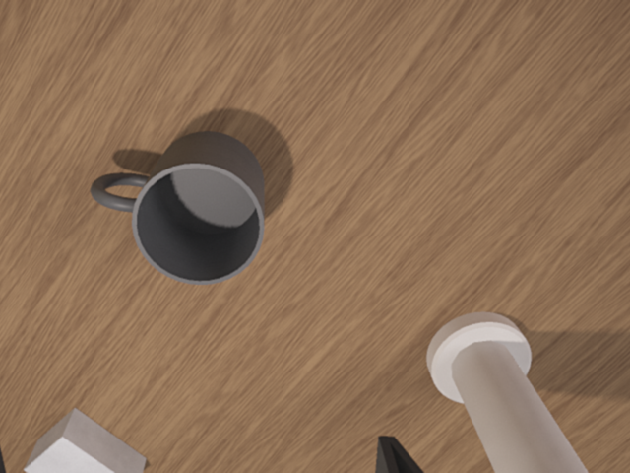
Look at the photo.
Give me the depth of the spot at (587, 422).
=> 59.2 centimeters
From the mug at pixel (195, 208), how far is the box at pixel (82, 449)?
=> 24.9 centimeters
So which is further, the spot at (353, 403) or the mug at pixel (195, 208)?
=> the spot at (353, 403)
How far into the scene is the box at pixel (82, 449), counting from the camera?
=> 51.2 centimeters
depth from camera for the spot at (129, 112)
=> 43.2 centimeters
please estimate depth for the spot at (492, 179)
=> 47.8 centimeters
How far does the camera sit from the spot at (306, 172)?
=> 46.3 centimeters
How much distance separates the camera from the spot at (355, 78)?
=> 43.6 centimeters
